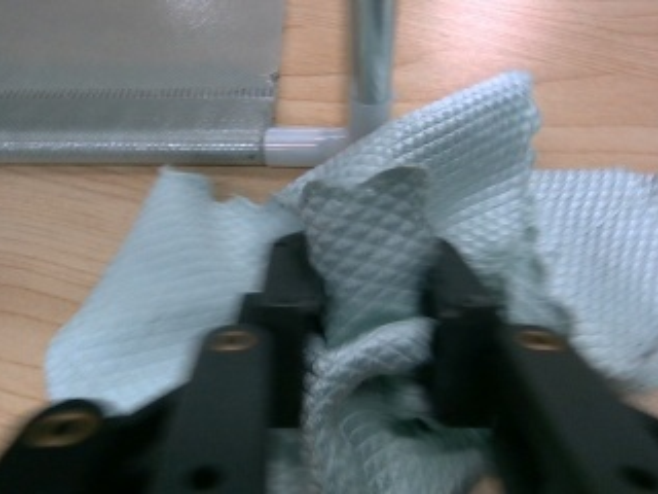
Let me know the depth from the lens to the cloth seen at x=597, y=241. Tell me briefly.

0.097 metres from the camera.

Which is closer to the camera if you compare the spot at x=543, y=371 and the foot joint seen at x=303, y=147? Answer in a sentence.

The spot at x=543, y=371 is the nearer one.

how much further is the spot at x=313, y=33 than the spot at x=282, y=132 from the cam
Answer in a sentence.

It's 0.021 metres deeper.

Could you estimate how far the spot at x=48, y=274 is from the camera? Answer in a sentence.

That's 0.119 metres.

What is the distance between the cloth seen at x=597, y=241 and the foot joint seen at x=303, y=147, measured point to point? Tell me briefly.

Roughly 0.082 metres.

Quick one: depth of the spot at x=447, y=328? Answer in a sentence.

I'd say 0.073 metres.

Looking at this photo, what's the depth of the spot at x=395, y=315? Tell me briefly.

About 0.087 metres from the camera.

